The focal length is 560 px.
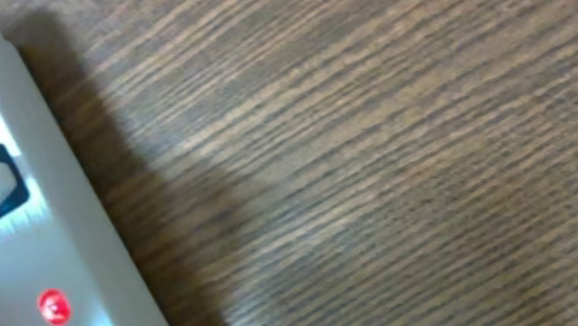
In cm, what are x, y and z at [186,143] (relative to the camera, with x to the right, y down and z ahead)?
(-2.4, -0.4, 13.4)

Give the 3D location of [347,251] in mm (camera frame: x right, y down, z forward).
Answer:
(13, 19, 118)

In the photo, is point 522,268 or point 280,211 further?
point 280,211

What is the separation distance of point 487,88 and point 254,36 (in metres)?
0.053

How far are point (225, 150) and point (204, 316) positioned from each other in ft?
0.128

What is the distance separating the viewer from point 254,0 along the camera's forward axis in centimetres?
13.0

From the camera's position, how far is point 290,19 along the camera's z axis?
0.126 m

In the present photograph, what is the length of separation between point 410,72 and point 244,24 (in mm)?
40

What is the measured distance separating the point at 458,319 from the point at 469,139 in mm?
37

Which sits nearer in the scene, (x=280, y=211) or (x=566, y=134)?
(x=566, y=134)

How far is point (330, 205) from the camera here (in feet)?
0.394

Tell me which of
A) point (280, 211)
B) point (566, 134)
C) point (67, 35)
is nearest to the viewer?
point (566, 134)

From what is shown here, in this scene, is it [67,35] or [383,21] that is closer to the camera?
[383,21]

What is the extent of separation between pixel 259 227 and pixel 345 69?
0.040 metres

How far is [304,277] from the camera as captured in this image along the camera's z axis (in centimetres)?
12.1

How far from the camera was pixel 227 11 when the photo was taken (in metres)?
0.132

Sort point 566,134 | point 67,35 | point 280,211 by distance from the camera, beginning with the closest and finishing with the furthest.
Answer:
1. point 566,134
2. point 280,211
3. point 67,35

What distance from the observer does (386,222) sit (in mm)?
115

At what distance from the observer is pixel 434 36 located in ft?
0.374

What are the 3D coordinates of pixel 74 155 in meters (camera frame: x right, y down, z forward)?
(-0.053, -0.002, 0.145)

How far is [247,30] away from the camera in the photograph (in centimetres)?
13.0

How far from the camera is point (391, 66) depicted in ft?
0.384

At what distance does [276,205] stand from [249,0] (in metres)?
0.046
